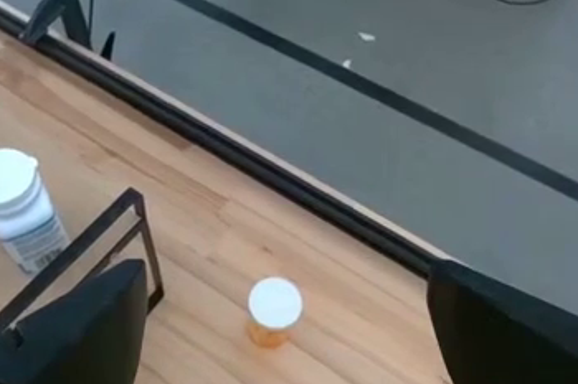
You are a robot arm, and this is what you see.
> Does a 2 centimetres opening suffice to grasp the round white cap at (274, 300) across its width? Reply YES or NO.
NO
